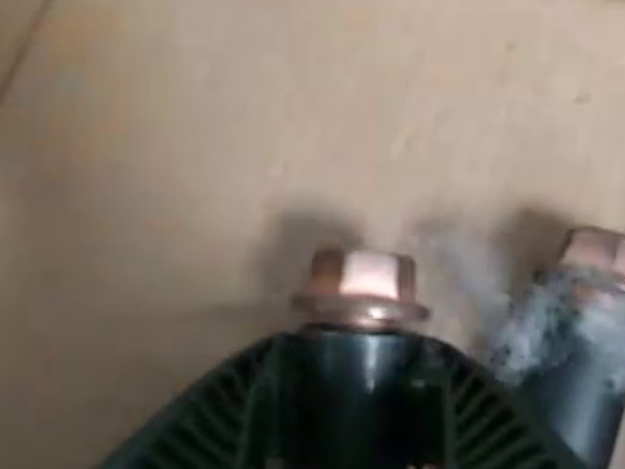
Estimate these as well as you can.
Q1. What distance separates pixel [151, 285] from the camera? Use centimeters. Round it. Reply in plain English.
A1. Pixel [151, 285] is at a depth of 14 centimeters.

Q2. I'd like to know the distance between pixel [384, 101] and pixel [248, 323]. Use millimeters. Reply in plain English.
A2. The distance separating pixel [384, 101] and pixel [248, 323] is roughly 46 millimeters.

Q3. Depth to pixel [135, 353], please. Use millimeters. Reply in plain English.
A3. Seen from the camera, pixel [135, 353] lies at a depth of 138 millimeters.

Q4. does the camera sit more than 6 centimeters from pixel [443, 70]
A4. yes

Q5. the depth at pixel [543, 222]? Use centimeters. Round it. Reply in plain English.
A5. The estimated depth of pixel [543, 222] from the camera is 14 centimeters.

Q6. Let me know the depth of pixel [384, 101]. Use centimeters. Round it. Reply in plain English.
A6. Looking through the camera, pixel [384, 101] is about 15 centimeters away.

